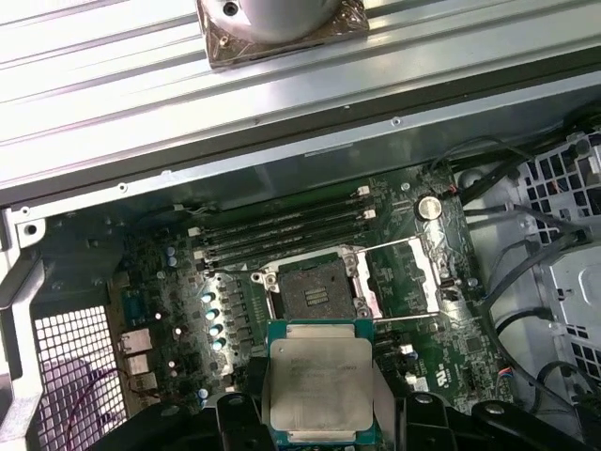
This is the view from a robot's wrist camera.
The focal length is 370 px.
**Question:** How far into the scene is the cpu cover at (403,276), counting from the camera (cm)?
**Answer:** 32.3 centimeters.

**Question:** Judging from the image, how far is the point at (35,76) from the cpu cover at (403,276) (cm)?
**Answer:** 40.5 centimeters.

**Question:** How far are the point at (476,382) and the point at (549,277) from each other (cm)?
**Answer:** 12.2 centimeters.

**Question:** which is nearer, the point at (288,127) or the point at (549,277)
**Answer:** The point at (288,127).

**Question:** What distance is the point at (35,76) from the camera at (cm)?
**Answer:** 36.7 centimeters.

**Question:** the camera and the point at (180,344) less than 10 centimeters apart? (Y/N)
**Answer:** N.

